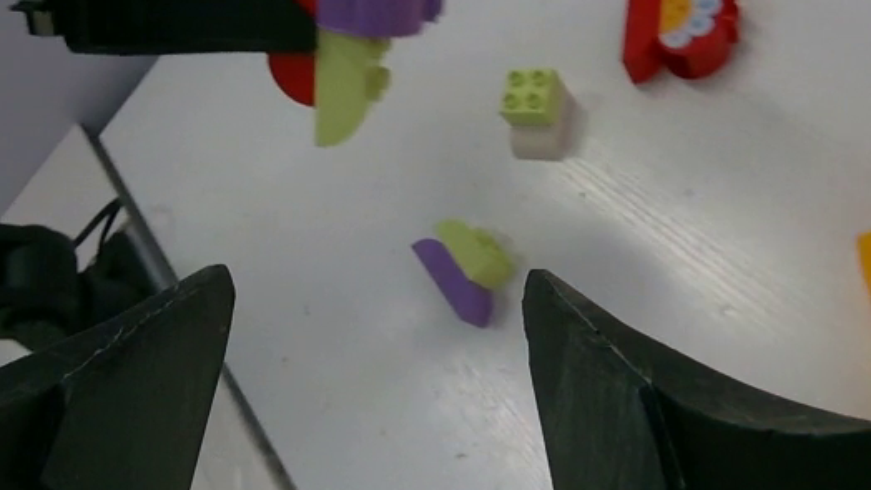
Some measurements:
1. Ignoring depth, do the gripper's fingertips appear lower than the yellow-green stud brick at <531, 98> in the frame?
Yes.
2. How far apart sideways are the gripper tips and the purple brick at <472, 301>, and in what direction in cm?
Roughly 5.0 centimetres to the right for the purple brick at <472, 301>.
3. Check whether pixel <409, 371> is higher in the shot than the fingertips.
No.
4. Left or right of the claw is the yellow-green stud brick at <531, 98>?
I'd say right.
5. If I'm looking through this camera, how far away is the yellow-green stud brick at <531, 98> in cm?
Close to 41.1 centimetres.
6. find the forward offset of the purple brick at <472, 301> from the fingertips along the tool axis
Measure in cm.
12.8 centimetres.
